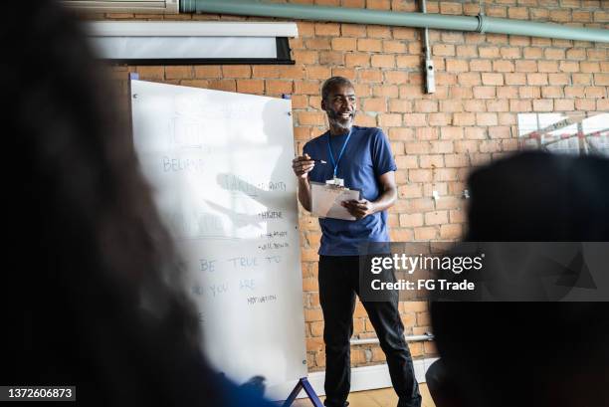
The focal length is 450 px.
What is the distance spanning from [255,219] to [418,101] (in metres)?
1.49

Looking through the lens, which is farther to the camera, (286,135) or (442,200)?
(442,200)

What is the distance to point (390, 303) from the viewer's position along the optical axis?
219cm

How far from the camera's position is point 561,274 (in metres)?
0.60

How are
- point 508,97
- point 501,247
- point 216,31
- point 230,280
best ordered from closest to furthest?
point 501,247 < point 230,280 < point 216,31 < point 508,97

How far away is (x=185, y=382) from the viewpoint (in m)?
0.24

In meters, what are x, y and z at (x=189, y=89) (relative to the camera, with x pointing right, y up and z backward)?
(-0.61, 0.61, -2.37)

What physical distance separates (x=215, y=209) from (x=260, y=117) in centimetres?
59

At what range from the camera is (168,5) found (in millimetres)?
2703

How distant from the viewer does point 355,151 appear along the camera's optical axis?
2.30 metres

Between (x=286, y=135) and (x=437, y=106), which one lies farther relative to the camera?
(x=437, y=106)

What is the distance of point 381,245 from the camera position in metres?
2.25

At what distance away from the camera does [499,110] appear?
10.7 feet

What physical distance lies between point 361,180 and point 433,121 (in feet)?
3.74

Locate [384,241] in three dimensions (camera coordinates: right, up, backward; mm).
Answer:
(408, -193, -2273)

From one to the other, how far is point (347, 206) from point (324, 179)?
26 cm

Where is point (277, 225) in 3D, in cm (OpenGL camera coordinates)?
(-15, -12, -249)

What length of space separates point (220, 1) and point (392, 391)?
268cm

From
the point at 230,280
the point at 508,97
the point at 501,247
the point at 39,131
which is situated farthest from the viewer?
the point at 508,97

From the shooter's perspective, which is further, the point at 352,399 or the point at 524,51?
the point at 524,51

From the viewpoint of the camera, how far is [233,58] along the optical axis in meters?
2.81

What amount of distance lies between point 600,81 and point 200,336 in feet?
13.5

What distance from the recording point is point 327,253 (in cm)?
226
